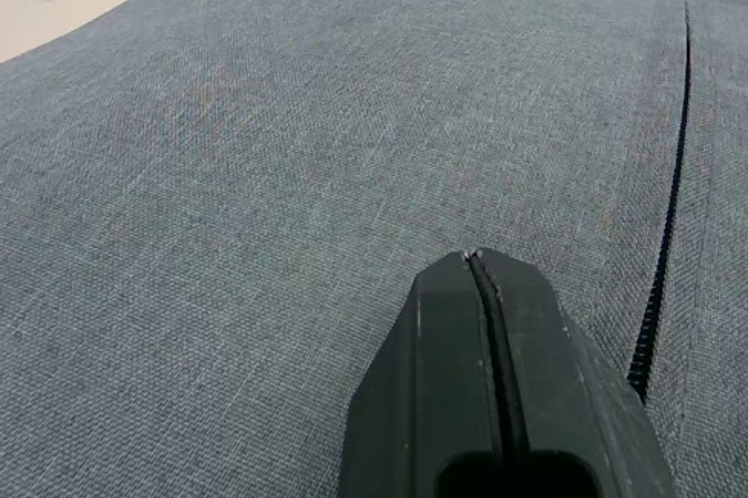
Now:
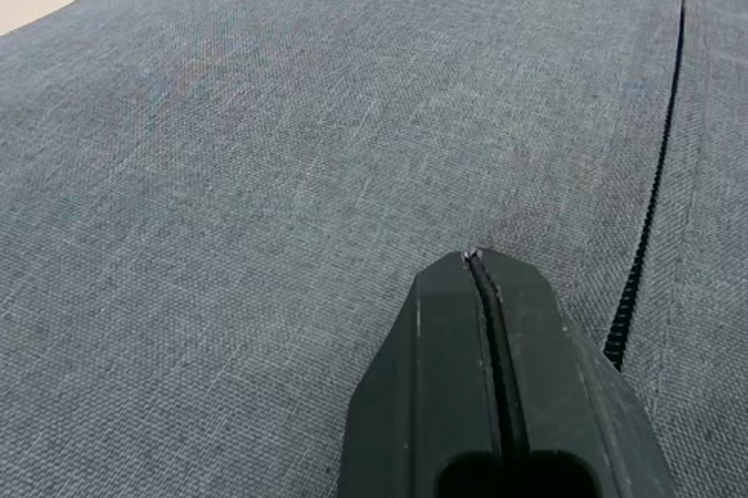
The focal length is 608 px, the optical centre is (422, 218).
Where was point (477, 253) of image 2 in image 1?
on the gripper
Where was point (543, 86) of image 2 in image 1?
[558, 113]
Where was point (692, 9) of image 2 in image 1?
[696, 40]
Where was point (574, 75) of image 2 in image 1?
[588, 103]
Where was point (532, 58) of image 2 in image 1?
[546, 86]
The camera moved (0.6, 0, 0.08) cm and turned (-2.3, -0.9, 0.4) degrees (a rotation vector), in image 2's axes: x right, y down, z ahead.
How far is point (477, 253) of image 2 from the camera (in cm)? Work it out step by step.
Same point in image 1: it moves with the camera, so can't triangulate
Depth ≈ 8.9 cm
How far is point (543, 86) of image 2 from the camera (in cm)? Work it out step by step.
Same point in image 1: (558, 113)
Lens distortion: small
Corrected for the turn = (558, 113) rotated by (2.3, 0.9, -0.4) degrees = (568, 86)
Disparity in x = 568 - 543 = 25 px
Pixels from centre = 568 - 422 = 146 px
Depth = (focal length * move right - pixels from centre * move ahead) / disparity = (608 * 0.6 - 146 * 0.08) / 25 = (364.8 - 11.68) / 25 = 353.12 / 25 = 14.1 cm
